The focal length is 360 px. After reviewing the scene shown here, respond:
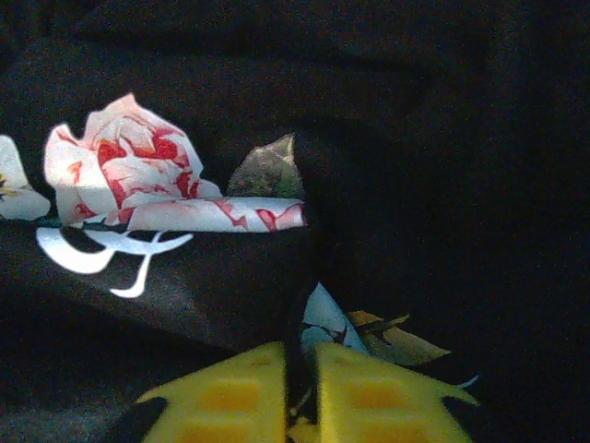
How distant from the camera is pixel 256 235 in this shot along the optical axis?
83 millimetres

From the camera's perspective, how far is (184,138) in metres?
0.10

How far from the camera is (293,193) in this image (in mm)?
100

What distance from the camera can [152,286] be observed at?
0.08 meters

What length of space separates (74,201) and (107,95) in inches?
1.16

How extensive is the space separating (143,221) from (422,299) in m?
0.07

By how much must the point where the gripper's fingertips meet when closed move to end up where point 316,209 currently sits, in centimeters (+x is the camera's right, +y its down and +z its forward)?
(0.4, -3.9, 0.4)

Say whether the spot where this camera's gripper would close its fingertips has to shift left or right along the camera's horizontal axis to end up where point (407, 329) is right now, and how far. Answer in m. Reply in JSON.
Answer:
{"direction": "right", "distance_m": 0.025}

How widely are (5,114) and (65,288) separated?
5.8cm

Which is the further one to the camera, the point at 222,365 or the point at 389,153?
the point at 389,153

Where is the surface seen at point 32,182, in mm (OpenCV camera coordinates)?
(-72, -12, 98)

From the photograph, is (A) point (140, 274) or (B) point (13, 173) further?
(B) point (13, 173)

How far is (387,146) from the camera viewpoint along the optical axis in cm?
9.7

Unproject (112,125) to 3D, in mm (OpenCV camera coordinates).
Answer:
(-48, -26, 93)

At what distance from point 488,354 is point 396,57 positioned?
78 millimetres

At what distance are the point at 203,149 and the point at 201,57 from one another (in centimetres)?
2.4

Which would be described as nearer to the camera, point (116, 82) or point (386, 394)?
point (386, 394)

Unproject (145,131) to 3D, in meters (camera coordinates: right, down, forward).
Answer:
(-0.040, -0.025, 0.095)

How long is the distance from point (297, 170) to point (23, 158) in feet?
0.25

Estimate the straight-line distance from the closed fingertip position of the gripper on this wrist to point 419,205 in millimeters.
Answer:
51

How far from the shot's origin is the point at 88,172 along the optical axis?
0.09m

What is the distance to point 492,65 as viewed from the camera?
0.09 m

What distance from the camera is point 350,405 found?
6.3 cm

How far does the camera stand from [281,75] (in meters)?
0.10
